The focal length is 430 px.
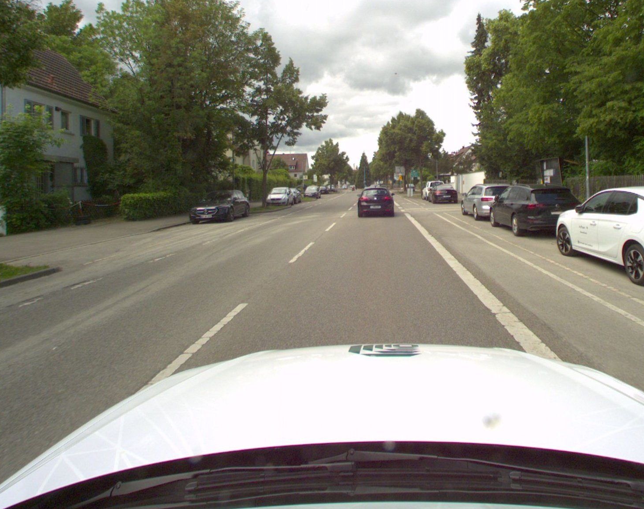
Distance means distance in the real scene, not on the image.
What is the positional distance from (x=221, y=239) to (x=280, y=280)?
6.89 meters

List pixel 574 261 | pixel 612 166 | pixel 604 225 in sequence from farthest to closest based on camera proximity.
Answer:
pixel 612 166, pixel 574 261, pixel 604 225

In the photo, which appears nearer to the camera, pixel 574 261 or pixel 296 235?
pixel 574 261

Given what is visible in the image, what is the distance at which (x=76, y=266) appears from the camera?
10.1 metres

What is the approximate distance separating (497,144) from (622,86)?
1340 cm

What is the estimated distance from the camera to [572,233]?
8016 millimetres

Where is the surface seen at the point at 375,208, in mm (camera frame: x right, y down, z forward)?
(2498, -2056, 19026)

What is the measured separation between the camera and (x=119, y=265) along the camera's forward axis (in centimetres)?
995

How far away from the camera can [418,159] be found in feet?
149

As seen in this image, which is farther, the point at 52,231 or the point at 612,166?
the point at 52,231

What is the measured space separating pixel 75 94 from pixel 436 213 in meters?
21.6

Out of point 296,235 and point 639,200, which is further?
point 296,235

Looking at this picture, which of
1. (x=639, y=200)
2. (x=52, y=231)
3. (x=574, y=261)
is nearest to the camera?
(x=639, y=200)

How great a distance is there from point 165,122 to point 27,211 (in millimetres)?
8898

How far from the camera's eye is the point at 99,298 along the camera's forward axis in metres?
6.85

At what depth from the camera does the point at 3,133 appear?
1771 cm

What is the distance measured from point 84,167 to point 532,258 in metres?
26.2

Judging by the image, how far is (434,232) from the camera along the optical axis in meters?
13.0

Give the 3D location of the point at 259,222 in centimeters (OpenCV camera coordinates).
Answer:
(-264, -146, 1958)

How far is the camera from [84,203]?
2290 centimetres

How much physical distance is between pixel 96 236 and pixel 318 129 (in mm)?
15766

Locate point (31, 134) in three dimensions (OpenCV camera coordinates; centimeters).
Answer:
(-1136, -481, 1809)

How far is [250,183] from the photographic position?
41.0 metres
